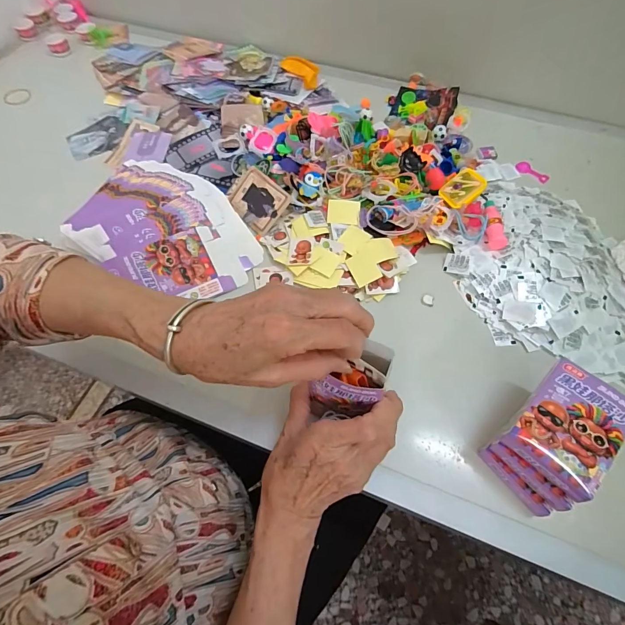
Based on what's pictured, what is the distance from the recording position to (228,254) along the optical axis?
16.88 inches

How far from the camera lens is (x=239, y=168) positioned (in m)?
0.51

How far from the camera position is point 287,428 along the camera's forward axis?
310 mm

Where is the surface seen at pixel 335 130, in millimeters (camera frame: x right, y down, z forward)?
(34, -256, 496)

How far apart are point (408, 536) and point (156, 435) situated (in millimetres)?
720

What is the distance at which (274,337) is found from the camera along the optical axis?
0.684 ft

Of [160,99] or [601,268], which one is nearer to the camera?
[601,268]

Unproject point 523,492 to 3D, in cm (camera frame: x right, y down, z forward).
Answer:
(18.1, 15.3, 28.9)

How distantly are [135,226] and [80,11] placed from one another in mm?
636

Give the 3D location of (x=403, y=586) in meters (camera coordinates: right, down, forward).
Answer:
(0.208, 0.617, 0.783)

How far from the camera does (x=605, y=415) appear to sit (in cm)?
26.3

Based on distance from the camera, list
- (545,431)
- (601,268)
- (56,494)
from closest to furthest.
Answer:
(56,494)
(545,431)
(601,268)

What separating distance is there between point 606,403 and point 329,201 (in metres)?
0.35

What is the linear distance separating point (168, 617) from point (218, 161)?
0.51 m

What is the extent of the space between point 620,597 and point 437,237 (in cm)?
36.4

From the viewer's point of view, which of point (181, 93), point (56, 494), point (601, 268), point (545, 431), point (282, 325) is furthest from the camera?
point (181, 93)

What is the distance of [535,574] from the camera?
2.519ft

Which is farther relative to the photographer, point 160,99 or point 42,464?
point 160,99

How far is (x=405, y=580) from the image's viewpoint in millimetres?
789

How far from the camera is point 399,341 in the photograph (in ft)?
1.26

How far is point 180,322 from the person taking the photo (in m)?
0.23

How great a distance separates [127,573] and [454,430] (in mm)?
281

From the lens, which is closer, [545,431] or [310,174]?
[545,431]
